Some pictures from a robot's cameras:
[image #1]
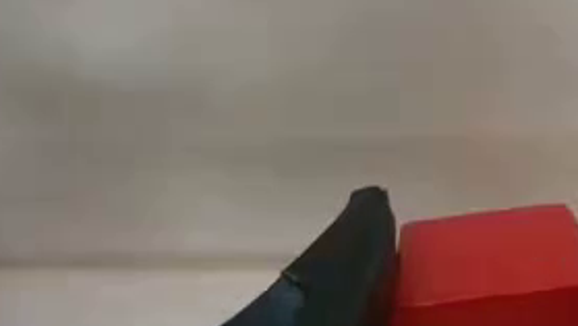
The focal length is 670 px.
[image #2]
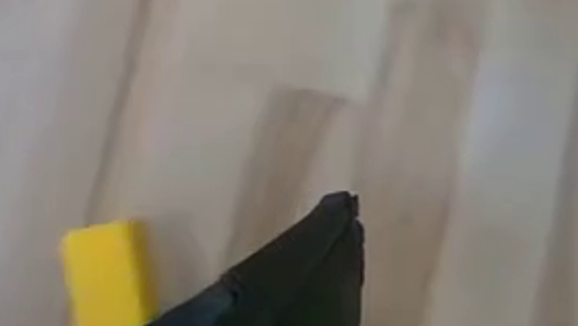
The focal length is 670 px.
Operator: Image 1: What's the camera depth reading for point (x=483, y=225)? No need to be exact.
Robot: I'd say 102 mm.
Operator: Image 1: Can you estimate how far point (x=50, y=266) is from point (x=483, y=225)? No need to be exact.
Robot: That's roughly 127 mm.
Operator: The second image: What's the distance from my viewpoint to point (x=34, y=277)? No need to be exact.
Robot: 298 mm or so.
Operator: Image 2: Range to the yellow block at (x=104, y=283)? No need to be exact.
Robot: It's about 278 mm away.
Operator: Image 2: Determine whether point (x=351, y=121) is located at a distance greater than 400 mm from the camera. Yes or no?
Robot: No.
